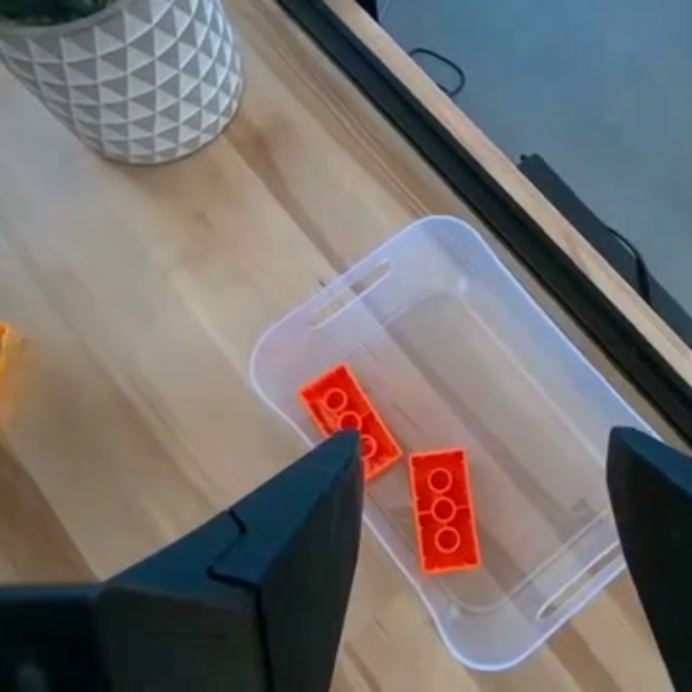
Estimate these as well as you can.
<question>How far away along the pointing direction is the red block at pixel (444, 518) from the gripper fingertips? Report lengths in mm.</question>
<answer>Roughly 201 mm</answer>
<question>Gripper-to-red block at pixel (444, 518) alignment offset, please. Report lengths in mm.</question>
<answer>3 mm to the left, then 160 mm down</answer>
